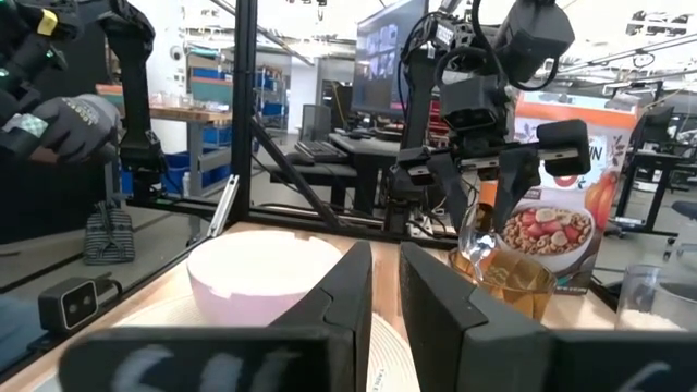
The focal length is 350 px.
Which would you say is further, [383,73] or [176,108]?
[176,108]

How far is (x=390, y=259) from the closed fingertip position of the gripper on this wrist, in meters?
0.625

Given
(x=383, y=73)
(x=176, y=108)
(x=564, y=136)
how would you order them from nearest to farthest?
(x=564, y=136), (x=383, y=73), (x=176, y=108)

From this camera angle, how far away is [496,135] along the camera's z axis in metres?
0.361

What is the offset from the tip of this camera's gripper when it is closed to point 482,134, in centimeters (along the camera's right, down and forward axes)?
(12.4, -8.6, 25.6)

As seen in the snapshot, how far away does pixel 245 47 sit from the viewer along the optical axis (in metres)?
0.749

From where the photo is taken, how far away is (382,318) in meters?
0.505

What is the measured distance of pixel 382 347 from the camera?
0.434m

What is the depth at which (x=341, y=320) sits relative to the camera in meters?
0.061

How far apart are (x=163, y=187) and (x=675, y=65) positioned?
5932 millimetres

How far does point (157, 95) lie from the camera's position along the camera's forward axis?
8.764 ft

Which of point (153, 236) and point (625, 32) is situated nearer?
point (153, 236)

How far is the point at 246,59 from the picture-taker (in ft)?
2.479

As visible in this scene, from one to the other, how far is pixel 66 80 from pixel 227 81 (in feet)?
3.631

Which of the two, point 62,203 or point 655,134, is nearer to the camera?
point 62,203

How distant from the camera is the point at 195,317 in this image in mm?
449

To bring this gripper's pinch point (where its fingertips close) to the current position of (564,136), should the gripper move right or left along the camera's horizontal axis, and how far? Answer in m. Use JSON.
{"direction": "right", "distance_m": 0.183}

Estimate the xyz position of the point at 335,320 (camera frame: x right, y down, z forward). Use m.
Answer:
(-0.003, 0.021, 0.061)

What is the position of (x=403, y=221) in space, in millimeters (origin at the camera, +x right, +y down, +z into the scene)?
(116, 50, 806)

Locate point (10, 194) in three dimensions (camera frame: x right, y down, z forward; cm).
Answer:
(-250.0, -4.0, 255.0)

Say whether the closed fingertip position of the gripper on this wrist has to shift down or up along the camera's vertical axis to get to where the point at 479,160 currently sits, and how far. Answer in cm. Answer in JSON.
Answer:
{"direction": "up", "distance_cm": 6.0}

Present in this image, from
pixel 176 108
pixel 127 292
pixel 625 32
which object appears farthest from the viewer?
pixel 625 32

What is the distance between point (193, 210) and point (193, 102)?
217.4 centimetres

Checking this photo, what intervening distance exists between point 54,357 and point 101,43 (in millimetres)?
2985

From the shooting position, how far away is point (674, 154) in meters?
4.490

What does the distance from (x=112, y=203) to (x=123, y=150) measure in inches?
85.35

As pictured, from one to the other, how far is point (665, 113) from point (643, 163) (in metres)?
0.680
